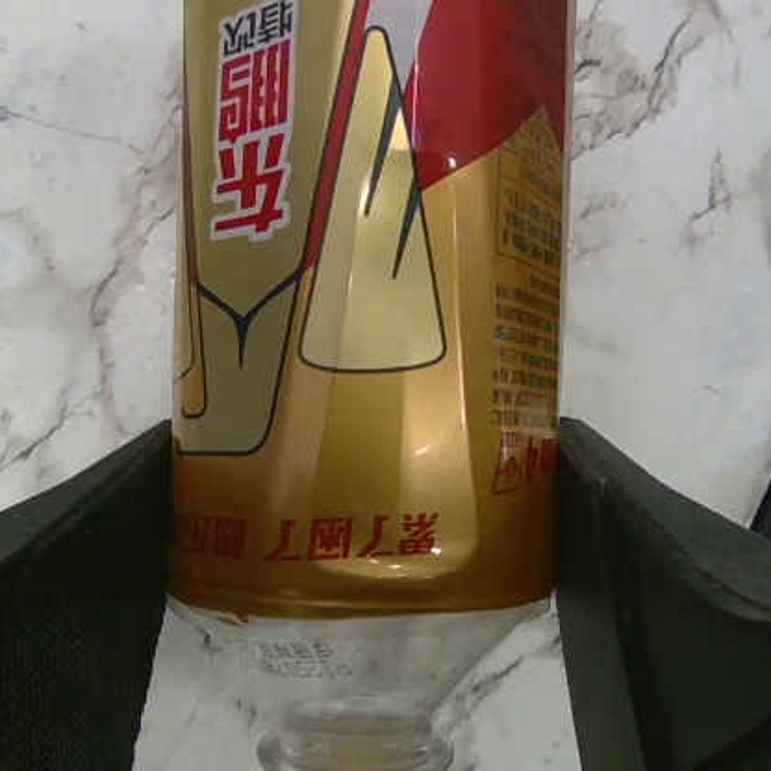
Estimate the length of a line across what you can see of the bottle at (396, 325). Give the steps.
True size ≈ 6.0 cm
Endpoints: (176, 320), (558, 329)
Apparent size = √((558 − 176)² + (329 − 320)²) = 382 px
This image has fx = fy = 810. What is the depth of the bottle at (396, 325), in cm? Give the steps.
Depth = focal length × true size ÷ apparent size = 810 × 6.0 ÷ 382 = 12.7 cm
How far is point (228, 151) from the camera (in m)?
0.121
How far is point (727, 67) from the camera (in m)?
0.269
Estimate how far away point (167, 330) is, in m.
0.214
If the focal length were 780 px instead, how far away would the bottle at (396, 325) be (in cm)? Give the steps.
Depth = focal length × true size ÷ apparent size = 780 × 6.0 ÷ 382 = 12.3 cm
